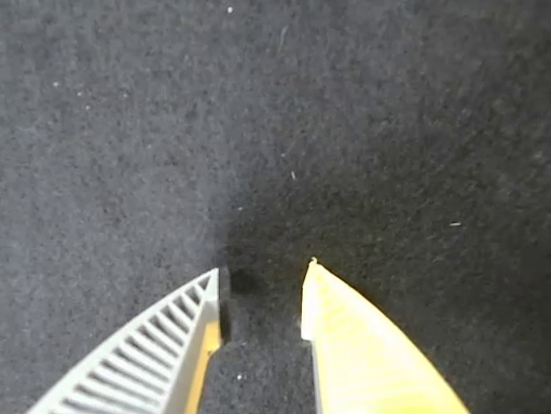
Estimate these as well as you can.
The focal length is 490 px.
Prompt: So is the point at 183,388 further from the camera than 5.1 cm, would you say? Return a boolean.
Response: True

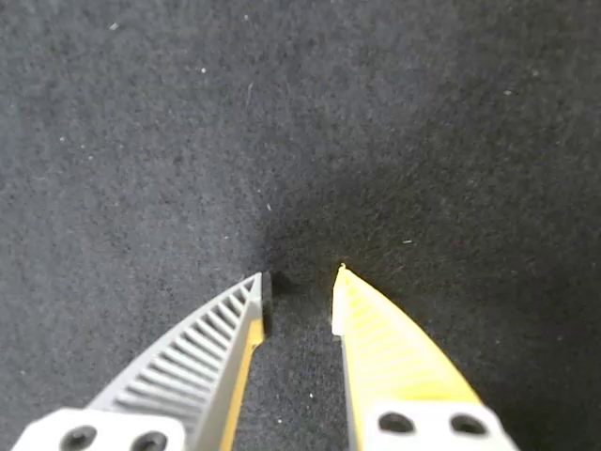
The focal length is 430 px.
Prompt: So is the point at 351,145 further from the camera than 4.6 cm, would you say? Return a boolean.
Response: True

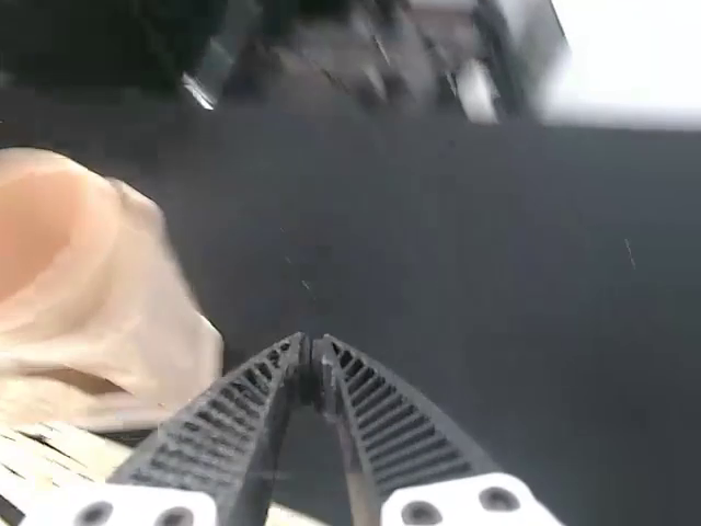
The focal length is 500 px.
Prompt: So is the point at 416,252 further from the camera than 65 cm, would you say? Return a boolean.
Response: False

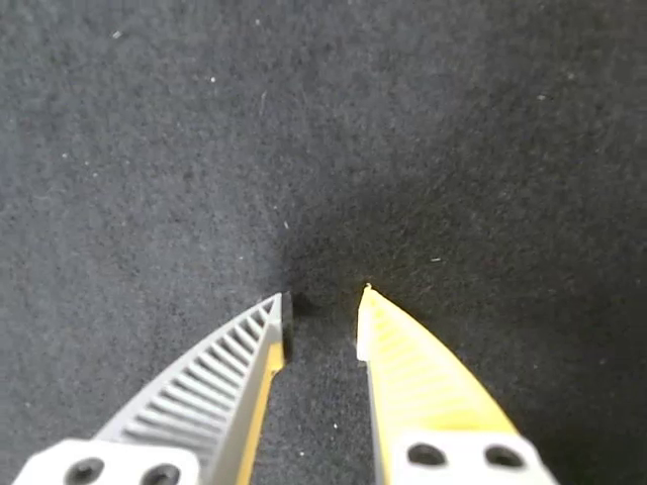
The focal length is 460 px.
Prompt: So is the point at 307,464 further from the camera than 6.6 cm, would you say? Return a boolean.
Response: True

